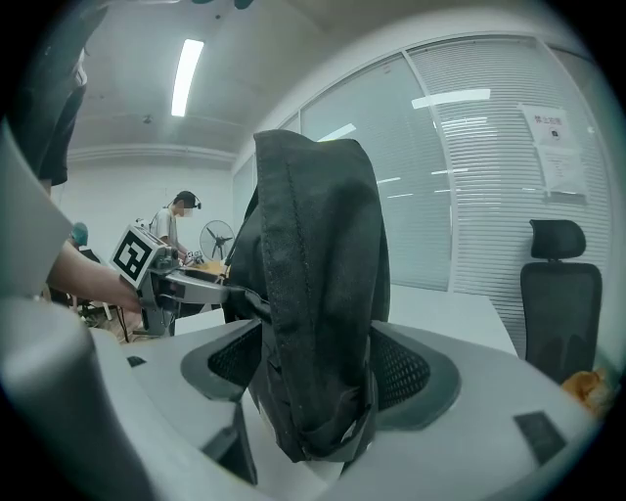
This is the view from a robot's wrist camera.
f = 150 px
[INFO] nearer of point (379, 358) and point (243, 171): point (379, 358)
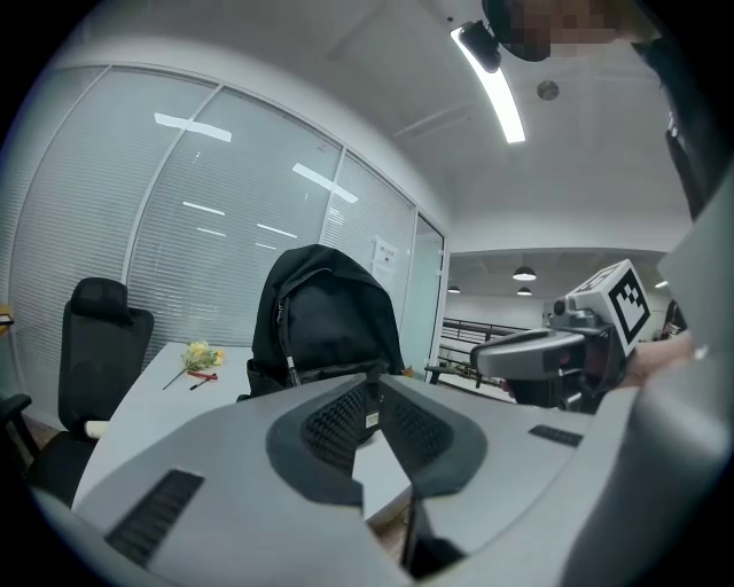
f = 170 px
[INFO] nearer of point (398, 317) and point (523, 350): point (523, 350)
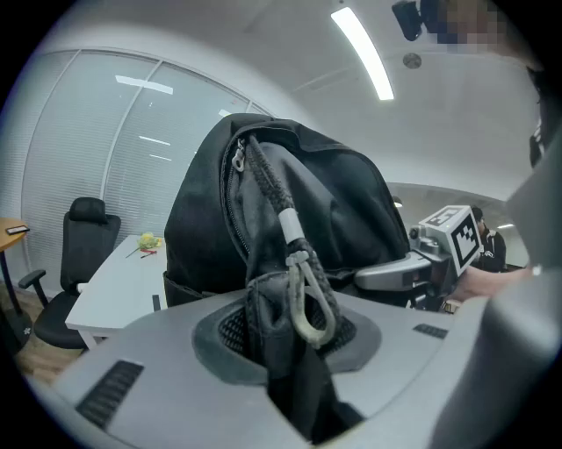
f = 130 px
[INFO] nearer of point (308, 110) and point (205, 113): point (205, 113)
